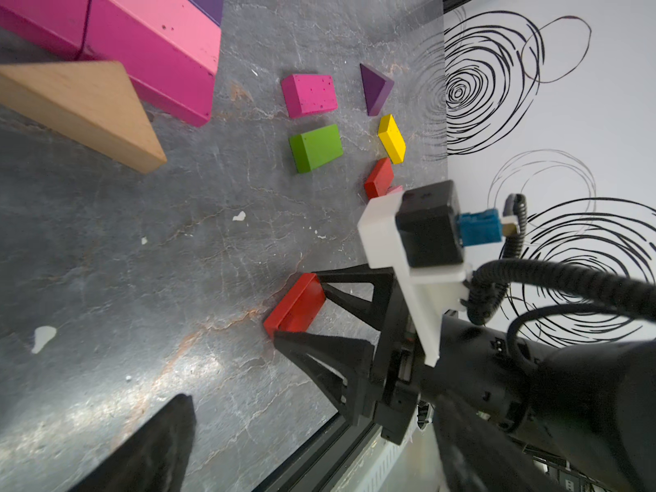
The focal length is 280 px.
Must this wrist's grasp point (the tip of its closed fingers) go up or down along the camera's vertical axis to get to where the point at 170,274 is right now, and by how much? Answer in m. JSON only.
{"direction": "up", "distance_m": 0.036}

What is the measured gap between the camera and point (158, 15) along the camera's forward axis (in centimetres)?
13.7

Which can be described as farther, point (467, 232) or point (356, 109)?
point (356, 109)

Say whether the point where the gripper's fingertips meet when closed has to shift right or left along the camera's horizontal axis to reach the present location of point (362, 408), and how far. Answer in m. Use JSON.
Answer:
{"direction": "right", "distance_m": 0.025}

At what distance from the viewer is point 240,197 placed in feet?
0.634

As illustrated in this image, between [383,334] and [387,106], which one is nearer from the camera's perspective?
[383,334]

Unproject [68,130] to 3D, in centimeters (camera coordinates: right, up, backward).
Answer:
(-10.9, 4.6, -10.9)

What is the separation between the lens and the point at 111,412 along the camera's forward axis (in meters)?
0.128

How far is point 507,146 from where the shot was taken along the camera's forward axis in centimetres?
68.6

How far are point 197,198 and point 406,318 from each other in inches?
5.88

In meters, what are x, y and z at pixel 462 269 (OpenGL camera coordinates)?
(0.059, -0.010, -0.126)

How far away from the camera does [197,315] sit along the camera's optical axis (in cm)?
16.5

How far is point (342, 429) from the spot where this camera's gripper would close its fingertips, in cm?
24.1

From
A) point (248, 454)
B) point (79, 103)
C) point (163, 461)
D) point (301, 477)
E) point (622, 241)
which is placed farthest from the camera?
point (622, 241)

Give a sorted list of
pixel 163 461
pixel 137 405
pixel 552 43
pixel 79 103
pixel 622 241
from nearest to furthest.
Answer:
pixel 163 461 < pixel 79 103 < pixel 137 405 < pixel 622 241 < pixel 552 43

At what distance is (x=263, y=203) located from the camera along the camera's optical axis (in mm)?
211

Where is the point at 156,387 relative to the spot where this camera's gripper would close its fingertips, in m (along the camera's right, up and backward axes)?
(-0.089, -0.021, -0.050)

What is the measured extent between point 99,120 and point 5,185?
4.4 cm

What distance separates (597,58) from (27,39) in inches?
34.39

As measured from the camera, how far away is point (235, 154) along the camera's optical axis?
0.626ft

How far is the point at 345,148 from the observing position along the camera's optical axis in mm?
311

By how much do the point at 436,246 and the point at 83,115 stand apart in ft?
0.493

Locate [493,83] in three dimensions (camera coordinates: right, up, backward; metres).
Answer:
(0.399, 0.368, -0.697)

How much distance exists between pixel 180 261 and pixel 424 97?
0.563 m

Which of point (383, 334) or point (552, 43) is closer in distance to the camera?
point (383, 334)

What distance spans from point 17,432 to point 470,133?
33.86 inches

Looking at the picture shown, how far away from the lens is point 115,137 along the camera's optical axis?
11.1 cm
